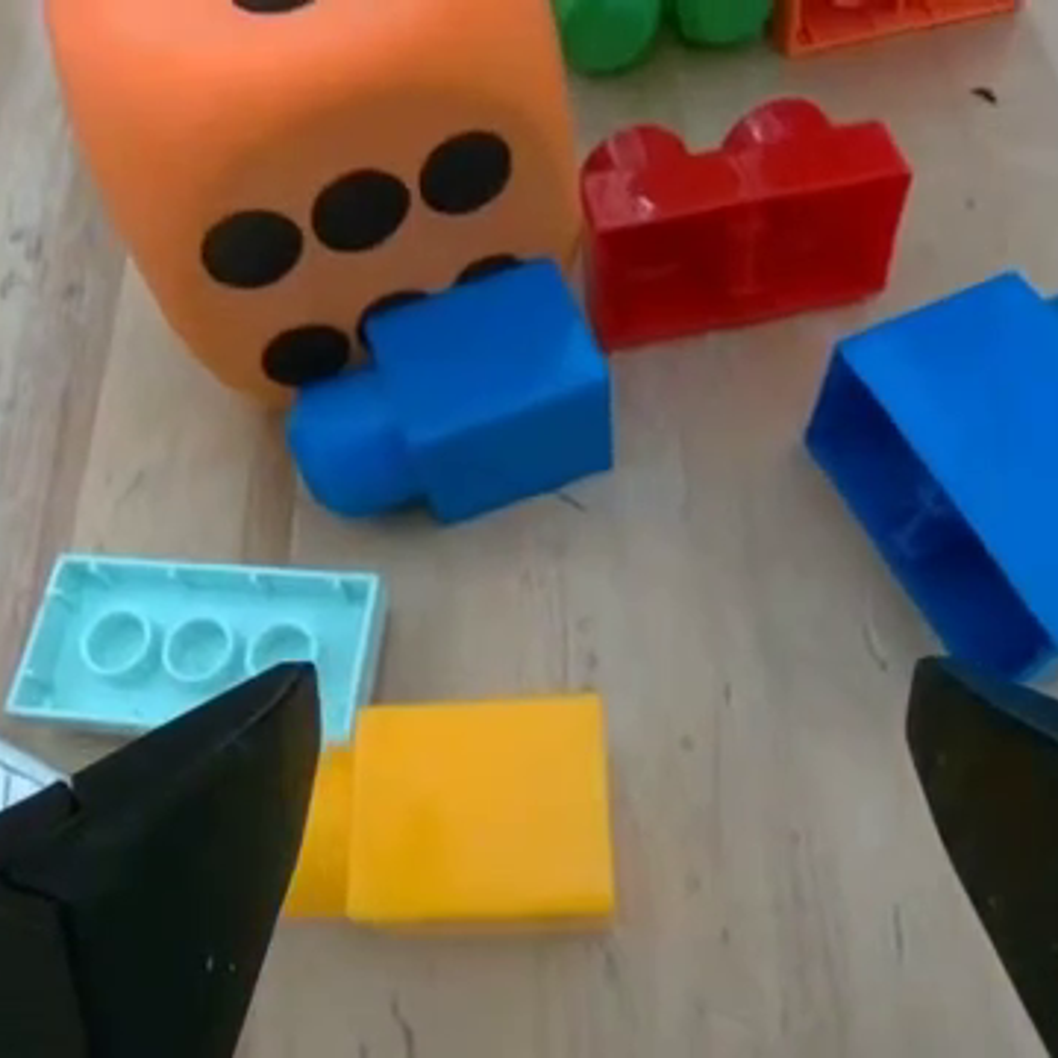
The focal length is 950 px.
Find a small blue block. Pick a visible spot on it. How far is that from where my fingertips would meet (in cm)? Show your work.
Where the fingertips would meet: pixel (610, 694), depth ≈ 10.9 cm
Small blue block: pixel (454, 398), depth ≈ 17.0 cm
Forward = object depth - fingertip depth = 17.0 - 10.9 = 6.1 cm
Right of the fingertips ≈ -2.2 cm
Down from the fingertips ≈ -4.2 cm
Distance = sqrt(forward^2 + right^2 + down^2) = sqrt(6.1^2 + (-2.2)^2 + (-4.2)^2) = 7.7 cm
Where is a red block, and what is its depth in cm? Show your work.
Pixel: (742, 204)
Opposite edges: (589, 244), (909, 183)
Size in pixels = sqrt((909 - 589)^2 + (244 - 183)^2) = 326 px
Physical size ≈ 6.4 cm
Depth = focal length * physical size / size in pixels = 950 * 6.4 / 326 = 18.7 cm
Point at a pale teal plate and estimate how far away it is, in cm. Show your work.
Pixel: (195, 645)
Opposite edges: (31, 639), (374, 660)
Size in pixels = sqrt((374 - 31)^2 + (660 - 639)^2) = 344 px
Physical size ≈ 6.5 cm
Depth = focal length * physical size / size in pixels = 950 * 6.5 / 344 = 18.0 cm
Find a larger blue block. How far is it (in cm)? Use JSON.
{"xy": [1044, 504], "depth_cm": 14.9}
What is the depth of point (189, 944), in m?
0.07
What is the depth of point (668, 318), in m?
0.20
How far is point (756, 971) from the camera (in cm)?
15.1
